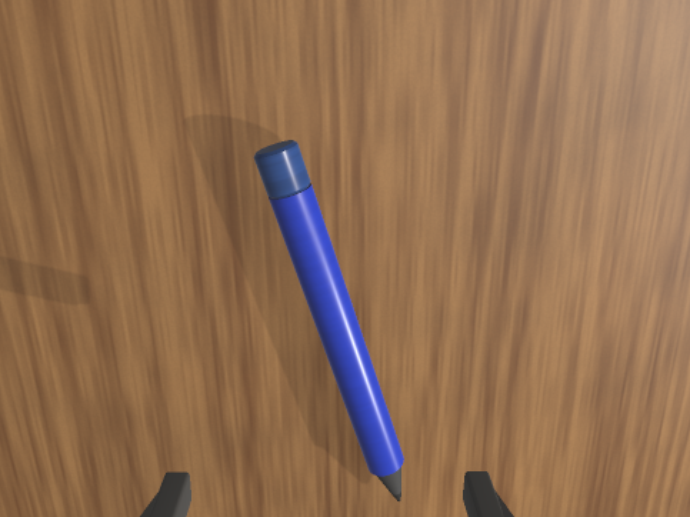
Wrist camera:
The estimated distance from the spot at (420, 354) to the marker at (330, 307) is 0.045 m.
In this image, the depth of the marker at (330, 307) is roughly 0.199 m.
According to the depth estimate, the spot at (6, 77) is 0.181 m from the camera.
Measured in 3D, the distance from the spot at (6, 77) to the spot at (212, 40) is 0.061 m.
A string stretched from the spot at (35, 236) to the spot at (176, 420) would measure 0.082 m.
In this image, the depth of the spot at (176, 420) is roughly 0.227 m.
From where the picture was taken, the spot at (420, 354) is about 0.224 m away.
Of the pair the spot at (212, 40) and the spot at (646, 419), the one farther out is the spot at (646, 419).
